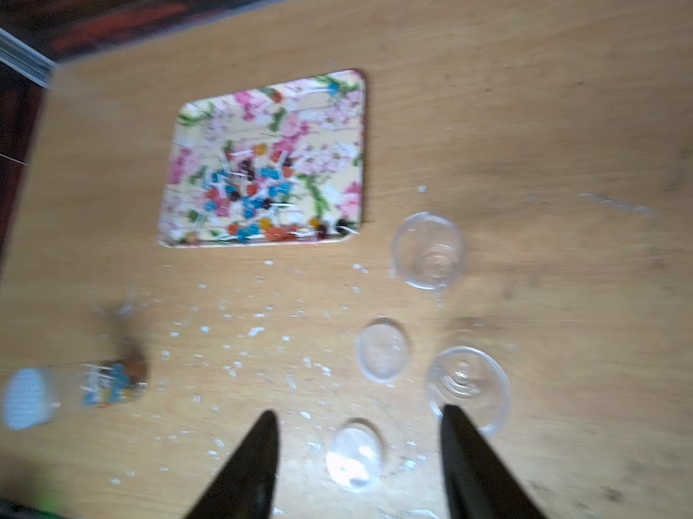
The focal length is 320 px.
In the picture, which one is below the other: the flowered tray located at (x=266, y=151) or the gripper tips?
The gripper tips.
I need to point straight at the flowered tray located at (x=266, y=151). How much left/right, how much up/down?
Left by 12.2 cm / up by 0.1 cm.
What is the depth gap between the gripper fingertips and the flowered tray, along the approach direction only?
37.9 cm.
